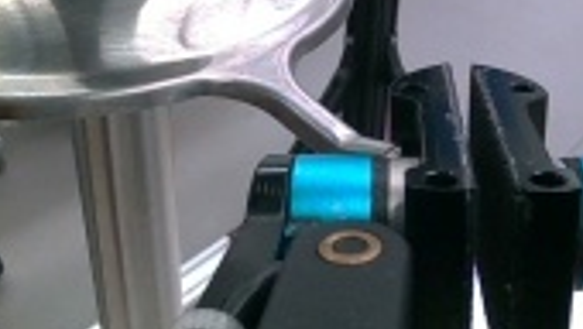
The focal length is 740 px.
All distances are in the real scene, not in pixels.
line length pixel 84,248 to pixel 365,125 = 0.62 m.
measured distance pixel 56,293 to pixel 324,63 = 1.07 m.
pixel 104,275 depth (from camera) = 0.17 m.
